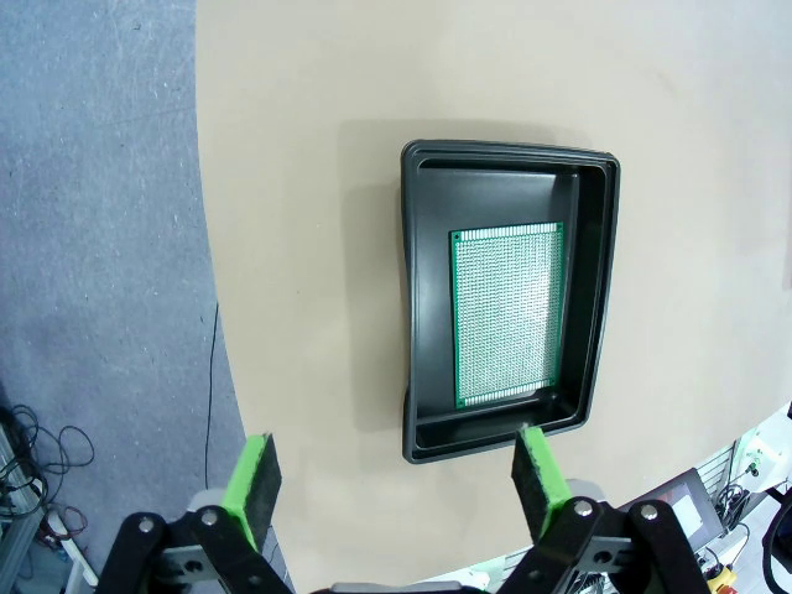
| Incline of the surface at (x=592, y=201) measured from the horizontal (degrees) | 89 |
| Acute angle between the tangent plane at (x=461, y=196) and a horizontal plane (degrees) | 0 |
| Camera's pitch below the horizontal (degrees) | 68 |
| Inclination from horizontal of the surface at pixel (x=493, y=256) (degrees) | 2 |
